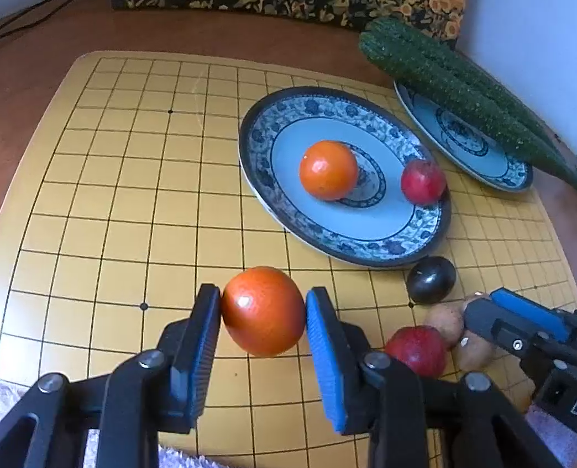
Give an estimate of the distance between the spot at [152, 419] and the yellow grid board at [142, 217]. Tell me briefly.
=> My estimate is 12.1 centimeters.
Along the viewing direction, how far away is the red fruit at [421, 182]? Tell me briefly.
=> Estimated at 19.7 centimeters.
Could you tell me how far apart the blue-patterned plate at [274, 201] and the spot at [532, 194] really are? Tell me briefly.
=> approx 29.6 centimeters
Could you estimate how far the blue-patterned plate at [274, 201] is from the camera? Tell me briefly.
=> About 18.0 centimeters.
